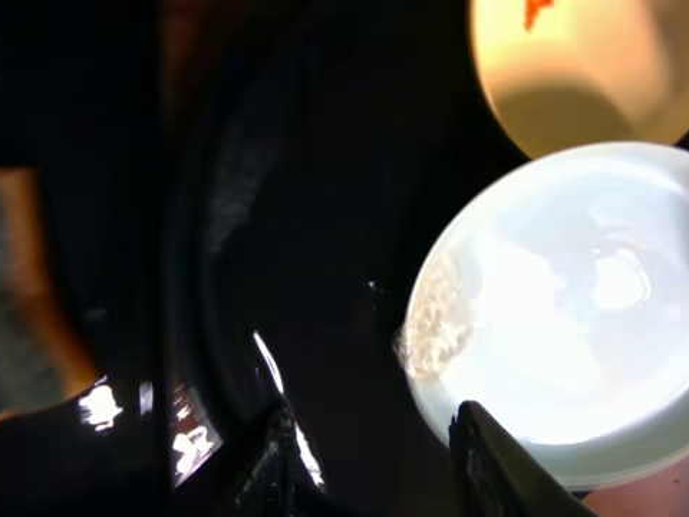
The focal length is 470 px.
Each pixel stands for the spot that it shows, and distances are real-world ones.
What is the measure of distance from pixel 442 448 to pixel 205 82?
0.779 ft

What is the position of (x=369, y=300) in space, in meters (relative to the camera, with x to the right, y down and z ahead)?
(0.014, 0.022, 0.247)

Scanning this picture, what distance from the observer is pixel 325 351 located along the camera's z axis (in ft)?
0.794

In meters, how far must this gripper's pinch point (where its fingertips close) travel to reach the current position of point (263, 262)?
0.140

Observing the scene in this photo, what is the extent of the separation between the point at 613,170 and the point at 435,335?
114 millimetres

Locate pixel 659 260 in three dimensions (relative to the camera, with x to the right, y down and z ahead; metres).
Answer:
(0.159, 0.001, 0.224)

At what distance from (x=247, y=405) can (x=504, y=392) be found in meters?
0.137

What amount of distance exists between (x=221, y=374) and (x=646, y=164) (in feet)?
0.711

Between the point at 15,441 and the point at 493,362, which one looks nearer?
the point at 15,441

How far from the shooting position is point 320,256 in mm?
235

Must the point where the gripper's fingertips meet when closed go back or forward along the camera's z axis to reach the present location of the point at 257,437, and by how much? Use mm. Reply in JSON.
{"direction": "back", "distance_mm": 20}

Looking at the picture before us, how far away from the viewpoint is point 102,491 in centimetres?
21.4

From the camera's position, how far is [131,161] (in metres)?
0.199

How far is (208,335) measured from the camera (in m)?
0.219

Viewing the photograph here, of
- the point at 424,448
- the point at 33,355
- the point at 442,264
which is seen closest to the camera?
the point at 33,355

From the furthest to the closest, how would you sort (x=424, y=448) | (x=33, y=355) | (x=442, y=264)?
(x=424, y=448) → (x=442, y=264) → (x=33, y=355)

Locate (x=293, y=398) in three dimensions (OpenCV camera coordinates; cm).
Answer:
(-2.6, 7.1, 24.0)

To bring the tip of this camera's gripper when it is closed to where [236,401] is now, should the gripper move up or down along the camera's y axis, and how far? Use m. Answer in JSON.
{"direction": "down", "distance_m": 0.035}

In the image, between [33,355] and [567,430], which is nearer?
[33,355]

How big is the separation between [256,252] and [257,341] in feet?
0.143

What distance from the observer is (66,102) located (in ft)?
0.619

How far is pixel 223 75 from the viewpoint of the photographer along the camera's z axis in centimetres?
20.6

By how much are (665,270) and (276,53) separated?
8.59 inches

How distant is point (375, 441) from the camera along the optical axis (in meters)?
0.260

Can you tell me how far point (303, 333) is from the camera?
0.237m

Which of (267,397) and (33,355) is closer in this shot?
(33,355)

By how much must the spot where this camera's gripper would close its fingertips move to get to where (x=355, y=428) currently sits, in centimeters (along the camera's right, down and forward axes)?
(0.1, 5.9, 16.0)
